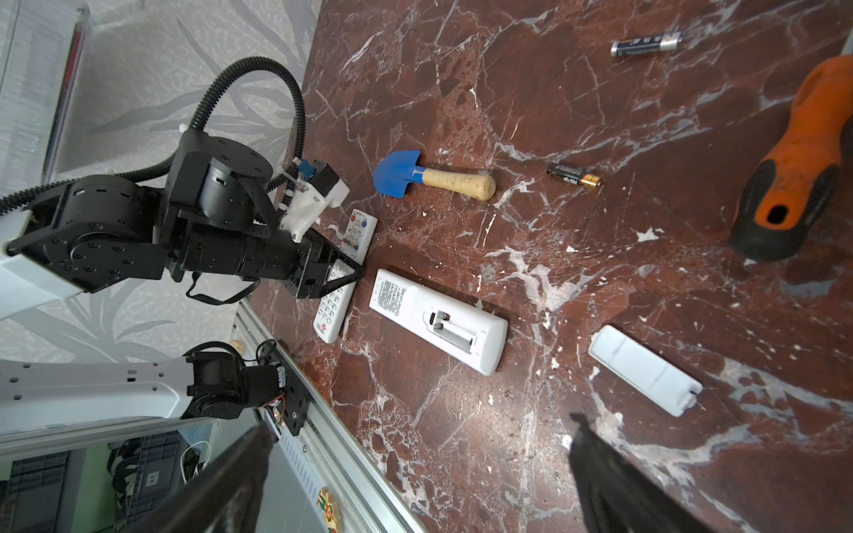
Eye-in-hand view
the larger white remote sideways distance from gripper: right by 1.0 in
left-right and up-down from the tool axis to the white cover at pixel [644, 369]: right by 6.2 in / down by 2.4 in
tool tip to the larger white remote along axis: 7.5 in
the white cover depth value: 8.0 in
